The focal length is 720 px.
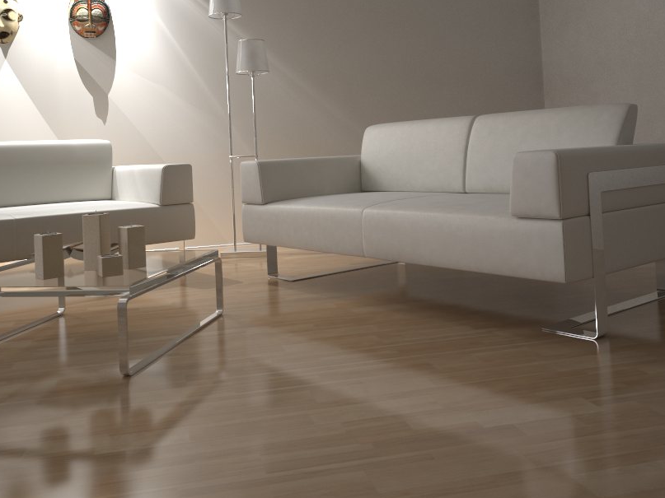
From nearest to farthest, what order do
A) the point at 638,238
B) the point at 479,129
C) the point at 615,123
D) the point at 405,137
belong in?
the point at 638,238, the point at 615,123, the point at 479,129, the point at 405,137

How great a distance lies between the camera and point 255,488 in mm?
1395

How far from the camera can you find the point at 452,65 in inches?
204

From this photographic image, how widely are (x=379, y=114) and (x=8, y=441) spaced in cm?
384

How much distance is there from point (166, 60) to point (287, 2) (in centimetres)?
93

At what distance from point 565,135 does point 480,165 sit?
0.42 meters

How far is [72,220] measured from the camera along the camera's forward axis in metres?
3.33

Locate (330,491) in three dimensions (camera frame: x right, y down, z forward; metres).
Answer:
(0.00, 0.42, 1.37)

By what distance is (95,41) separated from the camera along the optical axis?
457 centimetres

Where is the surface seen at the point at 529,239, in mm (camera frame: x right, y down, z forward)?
(597, -33, 2222)

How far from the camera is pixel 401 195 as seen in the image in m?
3.12

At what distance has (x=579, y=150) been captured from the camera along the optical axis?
2.19 meters

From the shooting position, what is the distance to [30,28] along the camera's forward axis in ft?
14.7

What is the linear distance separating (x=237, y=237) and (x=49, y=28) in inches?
73.0

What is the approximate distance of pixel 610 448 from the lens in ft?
4.93

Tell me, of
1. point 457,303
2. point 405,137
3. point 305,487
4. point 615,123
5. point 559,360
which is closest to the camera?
point 305,487

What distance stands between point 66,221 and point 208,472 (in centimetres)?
216

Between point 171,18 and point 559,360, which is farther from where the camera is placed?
point 171,18

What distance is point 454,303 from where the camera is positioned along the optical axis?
2853mm

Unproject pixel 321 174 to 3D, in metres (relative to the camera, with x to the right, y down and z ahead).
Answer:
(-0.05, -0.37, 3.56)

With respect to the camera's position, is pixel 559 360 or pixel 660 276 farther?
pixel 660 276

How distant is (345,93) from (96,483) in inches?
155

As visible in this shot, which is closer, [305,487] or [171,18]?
[305,487]
